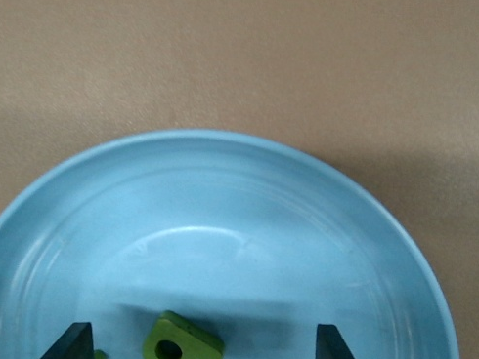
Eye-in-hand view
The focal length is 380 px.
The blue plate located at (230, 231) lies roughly 5.1 cm from the fingertips.
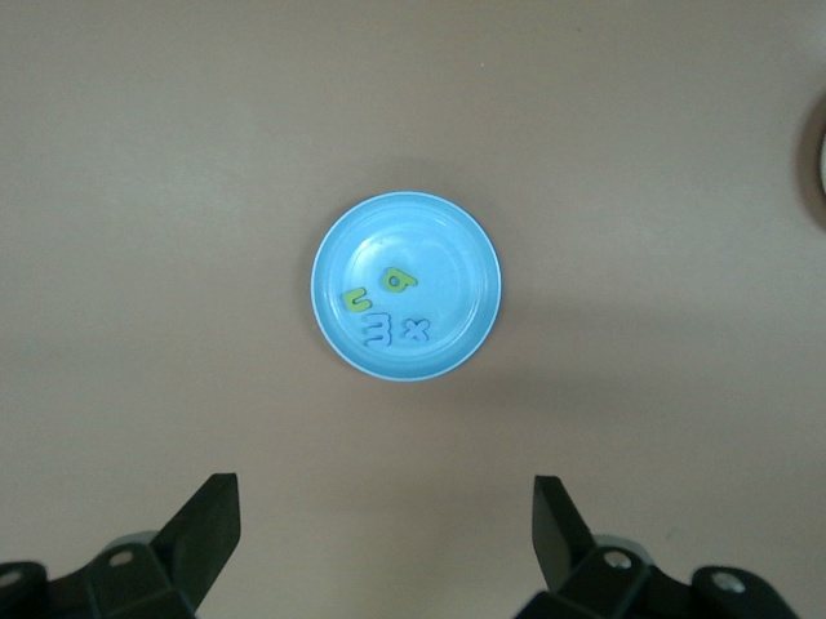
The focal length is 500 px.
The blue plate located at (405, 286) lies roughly 39.0 cm from the fingertips.
